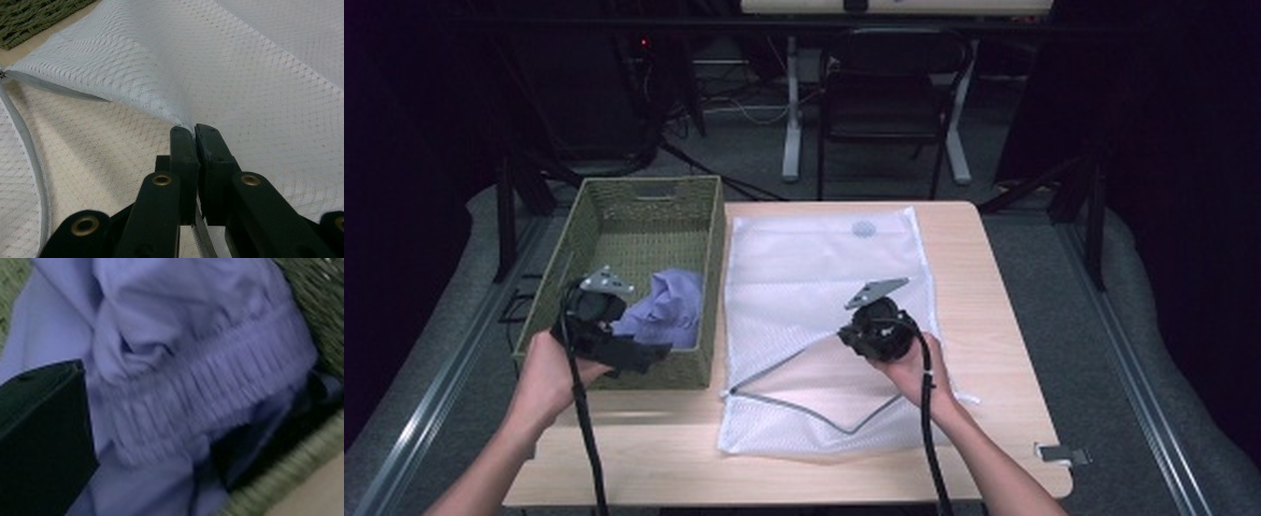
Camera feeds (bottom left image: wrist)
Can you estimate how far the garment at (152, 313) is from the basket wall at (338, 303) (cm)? 7.5
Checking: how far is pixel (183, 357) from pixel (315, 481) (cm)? 11.0
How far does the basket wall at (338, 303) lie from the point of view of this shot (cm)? 17.5
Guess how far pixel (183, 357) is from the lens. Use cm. 19.2
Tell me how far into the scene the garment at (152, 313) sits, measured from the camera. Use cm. 18.2
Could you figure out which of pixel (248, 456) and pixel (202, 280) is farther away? pixel (248, 456)
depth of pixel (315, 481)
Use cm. 24.2
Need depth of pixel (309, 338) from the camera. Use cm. 20.4
